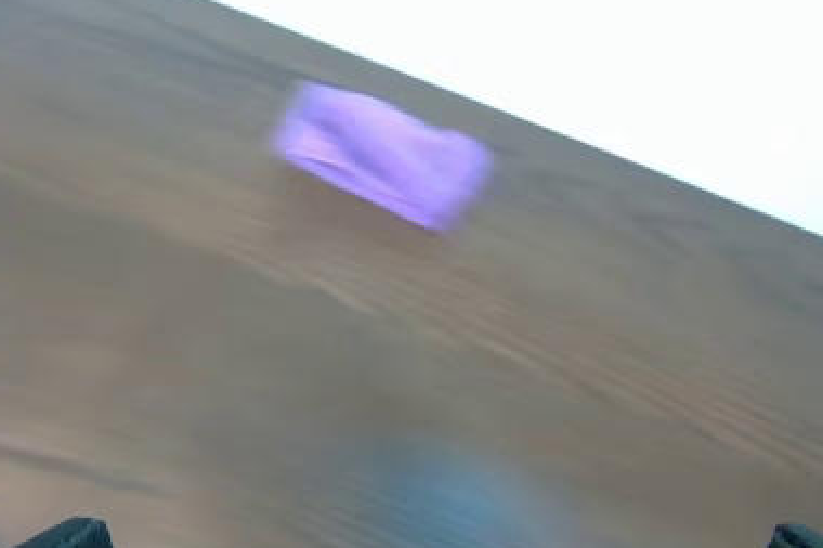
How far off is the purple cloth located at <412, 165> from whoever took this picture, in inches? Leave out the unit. 24
